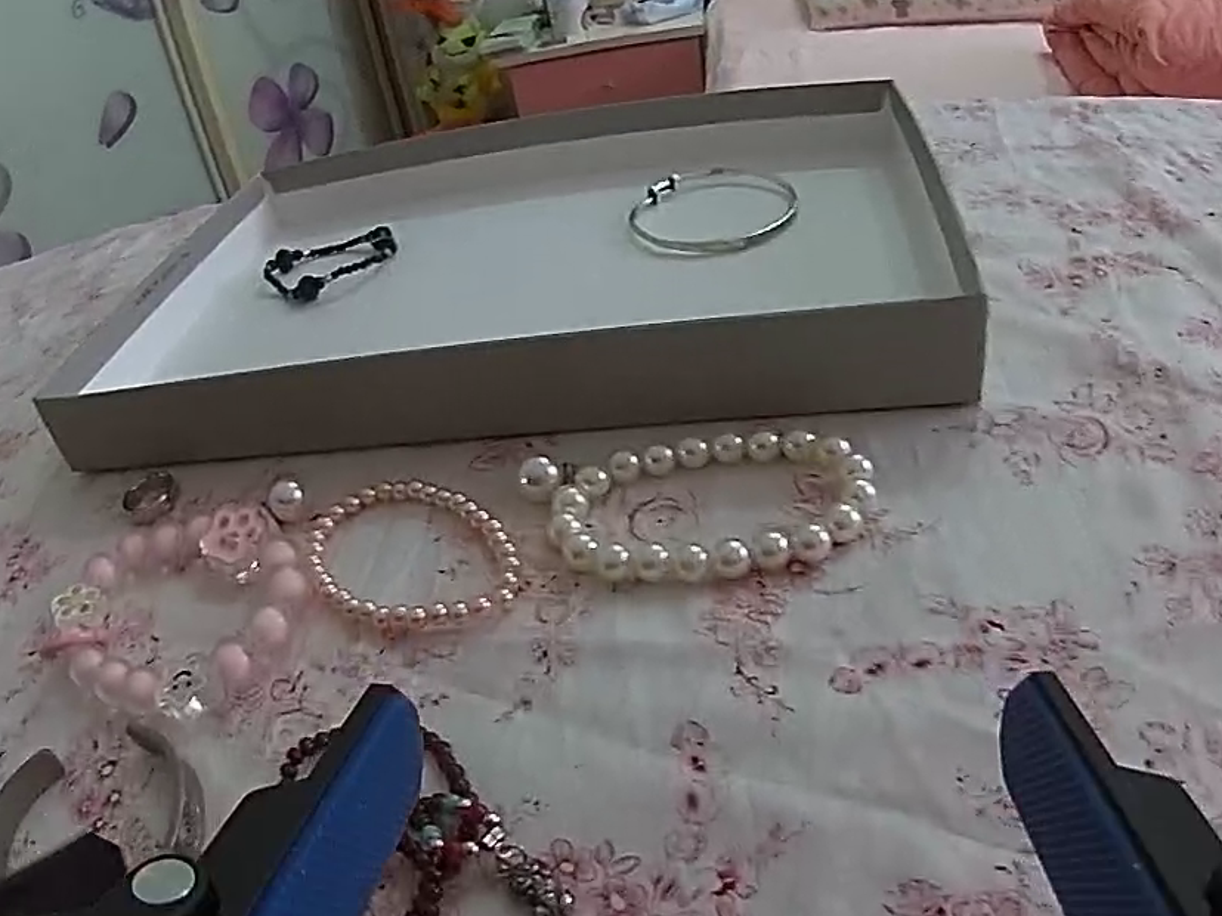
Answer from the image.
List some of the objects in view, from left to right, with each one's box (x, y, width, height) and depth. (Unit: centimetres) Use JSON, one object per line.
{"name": "gray white box", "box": [35, 83, 952, 388], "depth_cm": 33.4}
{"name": "pink pearl bracelet", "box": [40, 504, 276, 213], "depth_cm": 23.1}
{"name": "pink pearl bracelet", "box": [306, 482, 217, 155], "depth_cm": 20.9}

